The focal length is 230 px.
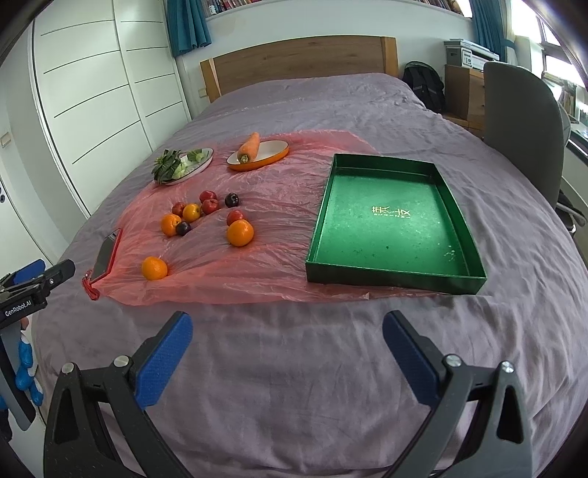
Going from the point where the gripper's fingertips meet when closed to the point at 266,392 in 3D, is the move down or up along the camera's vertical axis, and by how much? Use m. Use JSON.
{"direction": "down", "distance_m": 0.100}

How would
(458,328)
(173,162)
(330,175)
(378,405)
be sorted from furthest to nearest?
1. (173,162)
2. (330,175)
3. (458,328)
4. (378,405)

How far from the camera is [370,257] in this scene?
274 mm

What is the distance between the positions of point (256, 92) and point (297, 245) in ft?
4.553

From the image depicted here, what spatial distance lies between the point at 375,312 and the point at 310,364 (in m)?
0.085

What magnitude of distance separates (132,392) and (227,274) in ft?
0.794

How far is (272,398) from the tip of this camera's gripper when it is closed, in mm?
115

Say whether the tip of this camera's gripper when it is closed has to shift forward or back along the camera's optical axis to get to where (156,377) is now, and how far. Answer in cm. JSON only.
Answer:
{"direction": "back", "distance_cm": 6.3}

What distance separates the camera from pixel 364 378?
0.563ft

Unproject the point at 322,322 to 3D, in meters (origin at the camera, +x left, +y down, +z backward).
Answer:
(-0.037, 0.078, -0.223)

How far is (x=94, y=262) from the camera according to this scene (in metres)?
0.400

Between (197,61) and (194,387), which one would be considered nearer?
(194,387)

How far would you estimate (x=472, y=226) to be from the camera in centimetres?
27.4

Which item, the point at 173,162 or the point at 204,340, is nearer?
the point at 204,340

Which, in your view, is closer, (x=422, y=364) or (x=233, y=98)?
(x=422, y=364)

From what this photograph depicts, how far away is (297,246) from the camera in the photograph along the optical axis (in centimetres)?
30.8

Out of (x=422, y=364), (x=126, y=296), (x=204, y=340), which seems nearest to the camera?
(x=422, y=364)

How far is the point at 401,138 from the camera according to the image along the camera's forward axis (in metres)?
0.556

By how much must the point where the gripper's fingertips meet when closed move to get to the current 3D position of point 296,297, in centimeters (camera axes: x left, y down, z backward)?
(-0.9, 2.0, -12.1)

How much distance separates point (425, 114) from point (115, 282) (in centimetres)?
122.5

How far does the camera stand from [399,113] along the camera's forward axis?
0.781m

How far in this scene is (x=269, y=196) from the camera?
402 millimetres

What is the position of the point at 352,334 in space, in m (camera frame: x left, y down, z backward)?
(-0.065, 0.087, -0.206)

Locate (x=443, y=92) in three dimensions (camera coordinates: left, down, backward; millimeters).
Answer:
(-1218, -1202, -1131)

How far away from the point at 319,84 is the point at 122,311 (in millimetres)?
1464

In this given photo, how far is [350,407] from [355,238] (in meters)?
0.214

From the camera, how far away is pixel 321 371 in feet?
0.610
